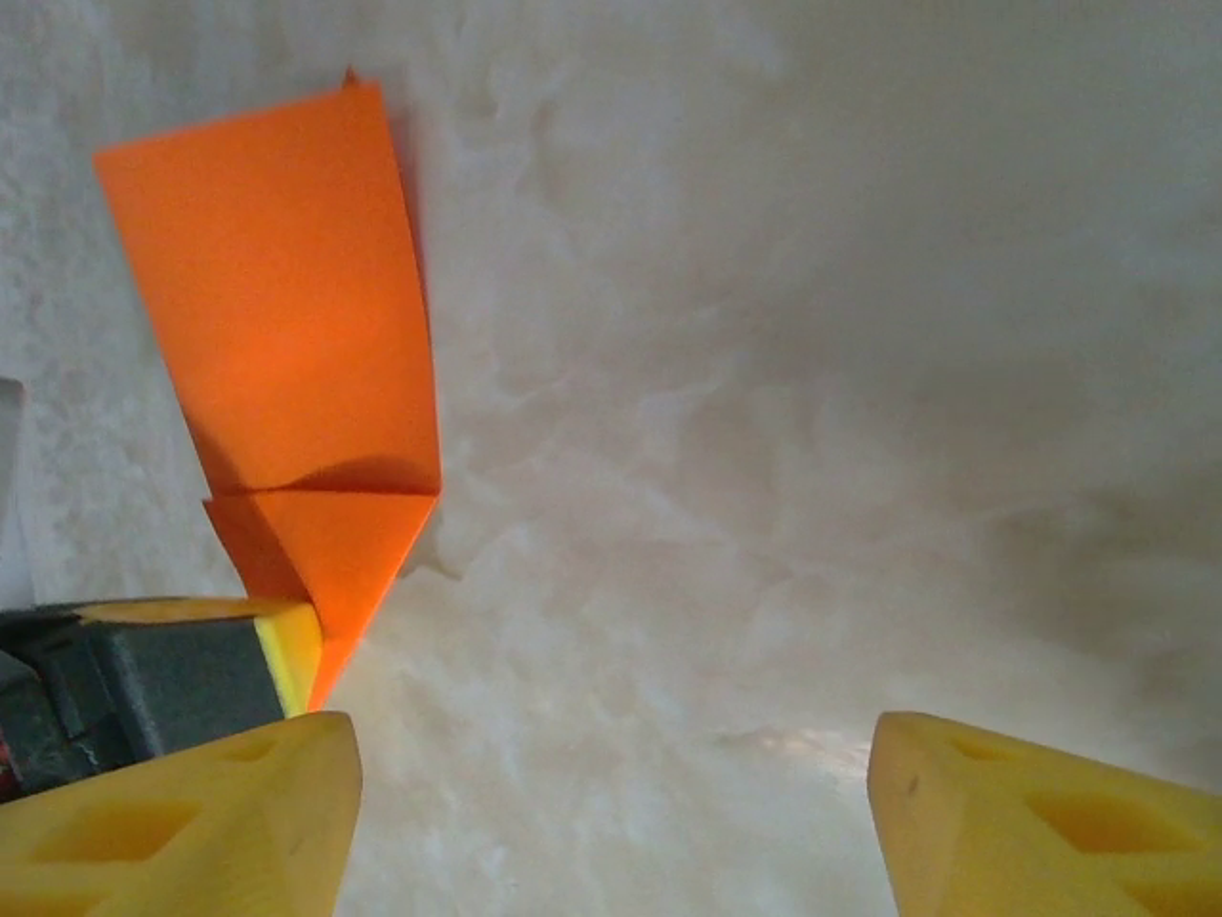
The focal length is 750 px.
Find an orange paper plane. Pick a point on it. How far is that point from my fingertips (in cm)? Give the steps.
Where the fingertips would meet: pixel (616, 750), depth: about 9.3 cm
Orange paper plane: pixel (264, 228), depth: about 20.8 cm
Forward = object depth - fingertip depth = 20.8 - 9.3 = 11.5 cm
Right of the fingertips: about -9.7 cm
Down from the fingertips: about -10.2 cm
Total distance = sqrt(forward^2 + right^2 + down^2) = sqrt(11.5^2 + (-9.7)^2 + (-10.2)^2) = 18.2 cm
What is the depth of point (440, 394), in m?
0.188
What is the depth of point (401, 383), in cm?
19.6
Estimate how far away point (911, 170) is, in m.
0.107
